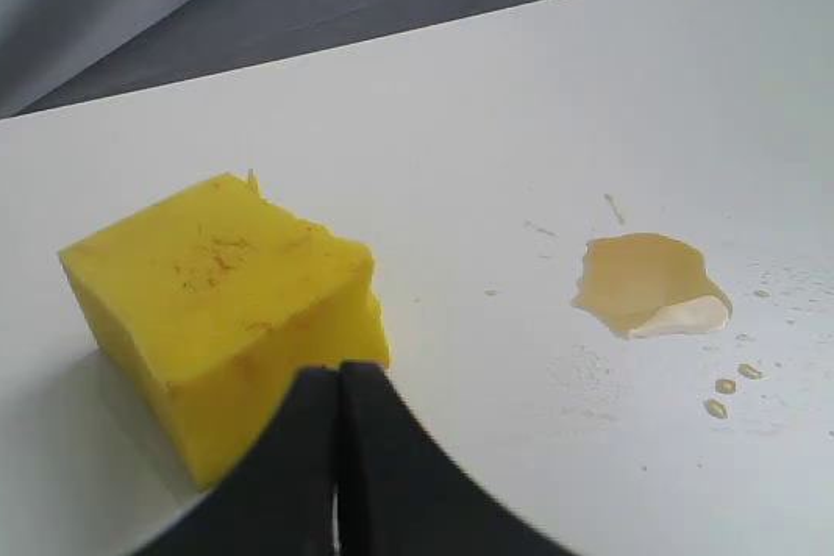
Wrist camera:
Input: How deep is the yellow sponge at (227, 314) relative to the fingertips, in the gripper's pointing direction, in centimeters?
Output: 17.8 cm.
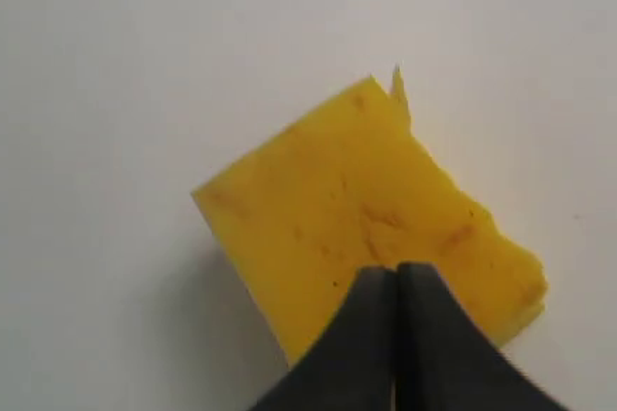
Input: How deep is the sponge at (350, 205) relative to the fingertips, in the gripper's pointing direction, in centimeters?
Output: 15.8 cm.
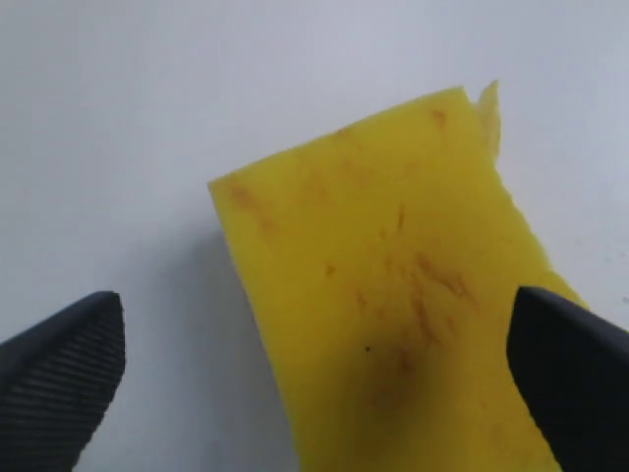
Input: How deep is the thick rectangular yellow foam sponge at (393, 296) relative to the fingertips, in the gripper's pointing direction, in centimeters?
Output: 3.3 cm.
